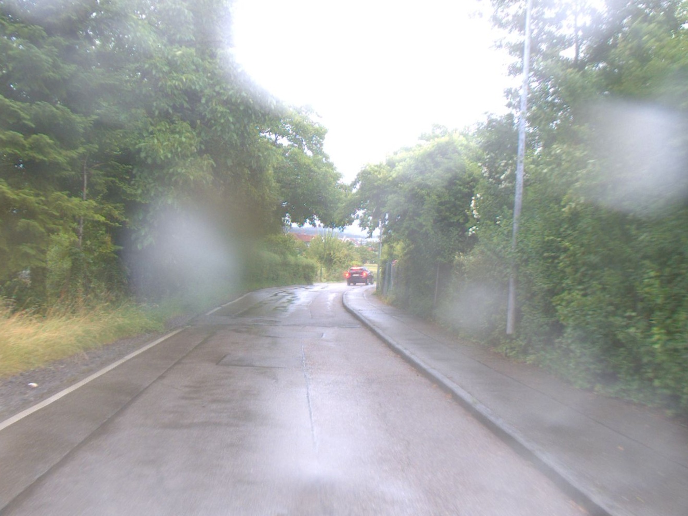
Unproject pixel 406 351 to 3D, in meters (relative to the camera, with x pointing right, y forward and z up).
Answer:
(1.10, 14.79, -1.57)

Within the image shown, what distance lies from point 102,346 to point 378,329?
7734 millimetres

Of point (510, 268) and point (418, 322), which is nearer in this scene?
point (510, 268)

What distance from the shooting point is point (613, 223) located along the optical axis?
9.81m

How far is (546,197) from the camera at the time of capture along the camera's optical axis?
471 inches

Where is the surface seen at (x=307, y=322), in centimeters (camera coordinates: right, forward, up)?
(-105, 2411, -177)

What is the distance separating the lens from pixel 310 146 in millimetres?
40896

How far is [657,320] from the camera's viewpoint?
8.83m

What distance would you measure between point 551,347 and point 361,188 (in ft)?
44.5

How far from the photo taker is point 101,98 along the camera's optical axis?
57.8 ft

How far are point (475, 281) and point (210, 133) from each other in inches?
335

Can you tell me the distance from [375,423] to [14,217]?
401 inches

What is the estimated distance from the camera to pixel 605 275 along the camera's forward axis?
1012cm

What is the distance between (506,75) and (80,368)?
30.8 ft

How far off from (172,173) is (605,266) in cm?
1087

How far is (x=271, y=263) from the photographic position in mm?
48852

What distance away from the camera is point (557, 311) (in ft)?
39.4

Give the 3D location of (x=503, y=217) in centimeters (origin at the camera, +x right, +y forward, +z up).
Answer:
(283, 1497, 68)

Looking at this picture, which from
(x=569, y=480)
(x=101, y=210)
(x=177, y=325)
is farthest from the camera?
(x=177, y=325)

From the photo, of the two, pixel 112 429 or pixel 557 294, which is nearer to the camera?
pixel 112 429

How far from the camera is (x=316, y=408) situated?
9.12m

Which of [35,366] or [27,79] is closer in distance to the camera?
[35,366]

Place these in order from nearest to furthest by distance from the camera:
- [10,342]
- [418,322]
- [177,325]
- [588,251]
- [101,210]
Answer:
[10,342], [588,251], [101,210], [177,325], [418,322]
